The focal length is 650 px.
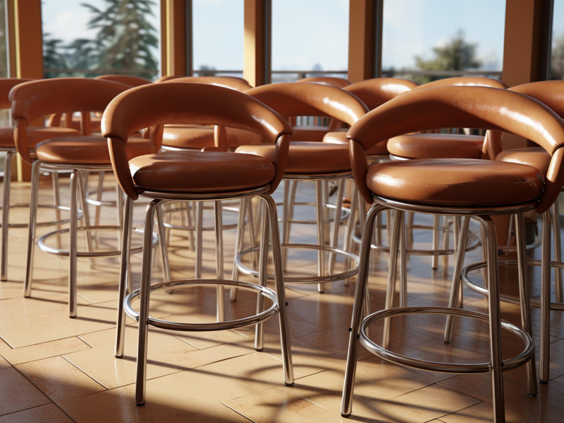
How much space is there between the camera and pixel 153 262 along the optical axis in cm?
361

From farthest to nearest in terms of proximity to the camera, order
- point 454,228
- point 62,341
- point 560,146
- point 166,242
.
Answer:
point 166,242 > point 454,228 > point 62,341 > point 560,146

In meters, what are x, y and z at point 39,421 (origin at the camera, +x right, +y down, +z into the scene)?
(-0.66, 0.57, 1.79)

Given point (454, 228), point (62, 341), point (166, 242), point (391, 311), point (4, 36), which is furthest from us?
point (4, 36)

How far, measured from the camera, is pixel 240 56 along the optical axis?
23.3ft

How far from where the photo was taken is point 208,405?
1906 mm

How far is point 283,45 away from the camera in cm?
640

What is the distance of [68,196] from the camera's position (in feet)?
18.6

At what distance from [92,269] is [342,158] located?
1.72 m

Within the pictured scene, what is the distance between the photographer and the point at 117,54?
756cm

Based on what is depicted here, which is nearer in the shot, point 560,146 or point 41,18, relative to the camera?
point 560,146

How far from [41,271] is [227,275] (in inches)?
37.8

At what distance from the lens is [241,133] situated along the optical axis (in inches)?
132

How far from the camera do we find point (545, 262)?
2055mm

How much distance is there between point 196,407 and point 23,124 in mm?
1539

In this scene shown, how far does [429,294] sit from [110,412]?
1690mm

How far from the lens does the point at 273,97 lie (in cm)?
264

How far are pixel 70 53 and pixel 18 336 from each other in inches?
215

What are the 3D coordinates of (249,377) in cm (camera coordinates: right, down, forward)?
(-10, 54, 211)

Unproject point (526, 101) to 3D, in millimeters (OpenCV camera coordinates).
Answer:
(690, -311, 1836)

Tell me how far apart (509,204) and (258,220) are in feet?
7.11

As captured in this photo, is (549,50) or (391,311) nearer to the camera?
(391,311)

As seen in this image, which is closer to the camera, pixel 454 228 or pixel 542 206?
pixel 542 206
